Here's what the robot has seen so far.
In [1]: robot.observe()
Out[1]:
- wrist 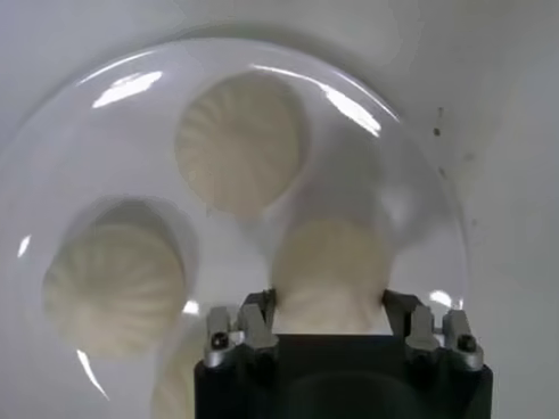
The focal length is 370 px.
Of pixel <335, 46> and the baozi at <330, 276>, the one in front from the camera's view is the baozi at <330, 276>.
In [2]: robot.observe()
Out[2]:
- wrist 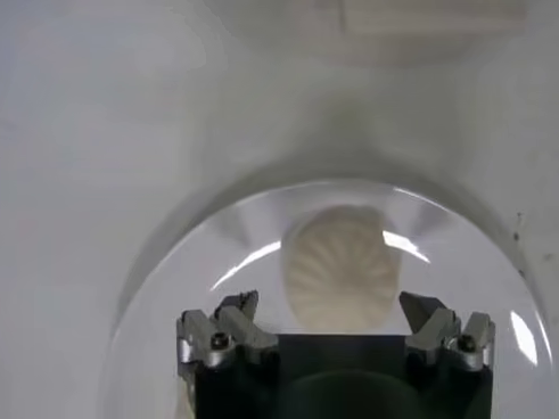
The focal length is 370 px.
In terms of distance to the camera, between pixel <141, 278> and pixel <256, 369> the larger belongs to pixel <141, 278>.
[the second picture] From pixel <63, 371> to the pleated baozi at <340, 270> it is 208 millimeters.
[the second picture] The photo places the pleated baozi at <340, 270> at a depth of 269 millimeters.
